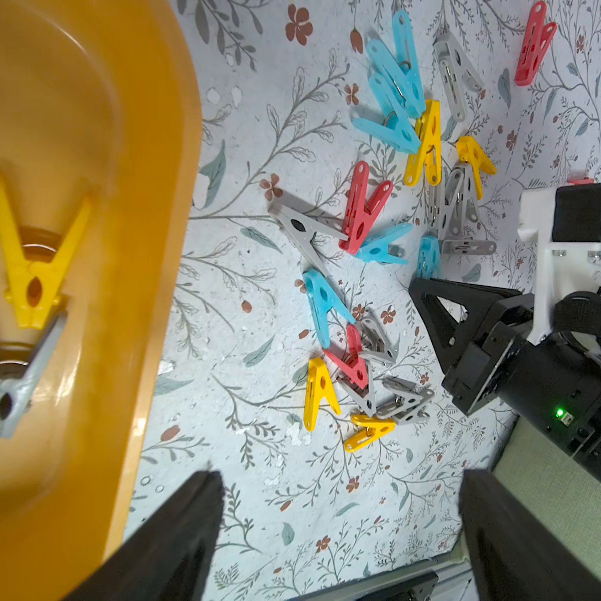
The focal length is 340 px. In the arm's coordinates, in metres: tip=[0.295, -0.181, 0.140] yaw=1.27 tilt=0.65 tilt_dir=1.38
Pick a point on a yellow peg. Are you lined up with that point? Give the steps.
Yellow peg: at (37, 266)
Spot straight below the gripper: (208, 313)
Gap right in the image ≈ -0.063 m
Gap up in the image ≈ 0.043 m
Image right, in the arm's axes = (cos(yaw), sin(yaw)) = (cos(1.27), sin(1.27)) = (0.296, 0.955)
Image up, in the arm's axes = (-sin(yaw), cos(yaw)) = (-0.955, 0.296)
Move = gap right × image right + gap up × image up = -0.063 × (0.296, 0.955) + 0.043 × (-0.955, 0.296) = (-0.060, -0.047) m
Goal = tip + move = (0.295, -0.181) + (-0.060, -0.047) = (0.235, -0.228) m
Length of the move = √((-0.060)² + (-0.047)²) = 0.076 m
Lined up (within 0.02 m)? 0.076 ≥ 0.02, so no
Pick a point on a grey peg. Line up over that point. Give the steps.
Grey peg: at (7, 384)
Spot straight below the gripper: (208, 313)
Gap right in the image ≈ -0.085 m
Gap up in the image ≈ 0.000 m
Image right, in the arm's axes = (cos(yaw), sin(yaw)) = (cos(1.27), sin(1.27)) = (0.296, 0.955)
Image up, in the arm's axes = (-sin(yaw), cos(yaw)) = (-0.955, 0.296)
Move = gap right × image right + gap up × image up = -0.085 × (0.296, 0.955) + 0.000 × (-0.955, 0.296) = (-0.025, -0.081) m
Goal = tip + move = (0.295, -0.181) + (-0.025, -0.081) = (0.270, -0.262) m
Length of the move = √((-0.025)² + (-0.081)²) = 0.085 m
Lined up before moving (within 0.02 m)? 0.085 ≥ 0.02, so no
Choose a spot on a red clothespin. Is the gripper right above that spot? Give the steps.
Red clothespin: at (538, 38)
Spot straight below the gripper: (208, 313)
Gap right in the image ≈ 0.306 m
Gap up in the image ≈ 0.164 m
Image right, in the arm's axes = (cos(yaw), sin(yaw)) = (cos(1.27), sin(1.27)) = (0.296, 0.955)
Image up, in the arm's axes = (-sin(yaw), cos(yaw)) = (-0.955, 0.296)
Move = gap right × image right + gap up × image up = 0.306 × (0.296, 0.955) + 0.164 × (-0.955, 0.296) = (-0.066, 0.341) m
Goal = tip + move = (0.295, -0.181) + (-0.066, 0.341) = (0.229, 0.160) m
Length of the move = √((-0.066)² + 0.341²) = 0.347 m
Lined up (within 0.02 m)? 0.347 ≥ 0.02, so no
